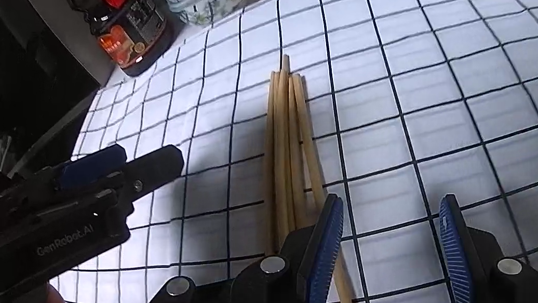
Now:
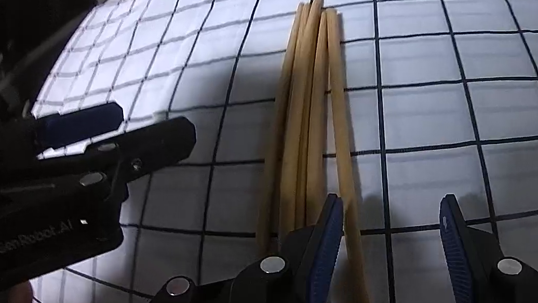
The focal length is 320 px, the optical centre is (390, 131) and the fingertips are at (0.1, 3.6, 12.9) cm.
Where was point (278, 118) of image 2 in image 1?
[268, 168]
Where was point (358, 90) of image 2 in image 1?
[323, 138]
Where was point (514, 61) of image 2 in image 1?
[444, 89]
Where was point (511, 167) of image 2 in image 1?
[448, 175]
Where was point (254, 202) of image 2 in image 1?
[260, 233]
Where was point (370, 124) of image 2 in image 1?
[334, 162]
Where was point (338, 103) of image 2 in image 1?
[309, 150]
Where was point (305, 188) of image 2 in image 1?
[294, 217]
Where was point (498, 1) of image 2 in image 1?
[429, 37]
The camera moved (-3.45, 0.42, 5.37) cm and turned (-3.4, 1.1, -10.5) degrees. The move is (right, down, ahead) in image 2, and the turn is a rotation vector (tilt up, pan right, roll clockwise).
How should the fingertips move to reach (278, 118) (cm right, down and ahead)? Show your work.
Match in image 1: (268, 168)
Lens distortion: too large to triangulate
Depth ≈ 16.7 cm
Right of the camera ≈ -6.1 cm
Down from the camera ≈ -0.7 cm
From the fingertips = (right, down, depth) − fingertips = (-6.1, -0.7, 16.7) − (0.1, 3.6, 12.9) = (-6.2, -4.3, 3.8) cm
Is that point where the fingertips would close? no
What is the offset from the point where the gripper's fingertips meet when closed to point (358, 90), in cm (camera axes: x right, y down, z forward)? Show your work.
Match in image 1: (323, 138)
Lens distortion: small
Corrected for the turn = (323, 138) rotated by (3.4, -1.1, 10.5) degrees = (318, 106)
Disparity in x = 318 − 358 = -40 px
Pixels from centre = 318 − 390 = -72 px
Depth = (focal length × move right − pixels from centre × move ahead) / disparity = (320 × (-3.45) − (-72) × 5.37) / (-40) = (-1104 − (-386.64)) / (-40) = -717.36 / (-40) = 17.9 cm
Right of the camera = (x − centre x) × depth / focal length = (358 − 390) × 17.9 / 320 = -1.8 cm
Down from the camera = (y − centre y) × depth / focal length = (90 − 131) × 17.9 / 320 = -2.3 cm
From the fingertips = (right, down, depth) − fingertips = (-1.8, -2.3, 17.9) − (0.1, 3.6, 12.9) = (-1.9, -5.9, 5.0) cm
Is that point where the fingertips would close? no
